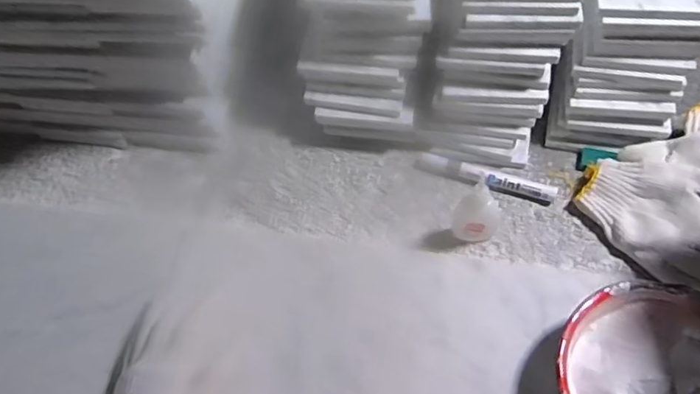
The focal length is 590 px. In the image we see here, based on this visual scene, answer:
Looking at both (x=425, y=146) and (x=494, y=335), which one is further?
(x=425, y=146)

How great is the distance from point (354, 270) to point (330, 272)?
2.3cm

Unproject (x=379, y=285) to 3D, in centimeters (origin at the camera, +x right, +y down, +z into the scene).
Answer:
(2.9, 8.7, 56.2)

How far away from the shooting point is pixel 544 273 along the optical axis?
55.4 centimetres

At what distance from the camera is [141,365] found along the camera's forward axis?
0.466 metres

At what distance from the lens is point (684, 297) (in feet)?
1.559

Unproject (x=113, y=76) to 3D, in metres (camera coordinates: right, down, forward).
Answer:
(-0.237, -0.119, 0.609)

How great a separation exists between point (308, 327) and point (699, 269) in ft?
1.179

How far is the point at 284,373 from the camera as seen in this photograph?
0.508m

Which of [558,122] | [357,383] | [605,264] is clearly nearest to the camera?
[357,383]

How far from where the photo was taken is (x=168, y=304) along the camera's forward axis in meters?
0.525

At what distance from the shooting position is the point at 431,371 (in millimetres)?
503

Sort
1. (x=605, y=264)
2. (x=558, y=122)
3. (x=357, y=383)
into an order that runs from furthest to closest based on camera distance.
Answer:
(x=558, y=122)
(x=605, y=264)
(x=357, y=383)

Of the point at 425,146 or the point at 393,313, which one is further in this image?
the point at 425,146

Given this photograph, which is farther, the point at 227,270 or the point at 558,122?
the point at 558,122

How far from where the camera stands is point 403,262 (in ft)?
1.890

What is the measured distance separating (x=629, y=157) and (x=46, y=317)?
0.595 meters

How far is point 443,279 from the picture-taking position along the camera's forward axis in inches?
22.03

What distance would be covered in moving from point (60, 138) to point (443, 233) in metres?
0.430

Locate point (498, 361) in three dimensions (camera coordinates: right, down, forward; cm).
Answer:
(12.9, 14.4, 49.7)

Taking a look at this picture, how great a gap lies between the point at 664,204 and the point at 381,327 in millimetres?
296

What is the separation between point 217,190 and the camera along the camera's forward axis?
2.060ft

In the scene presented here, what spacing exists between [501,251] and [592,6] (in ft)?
0.787
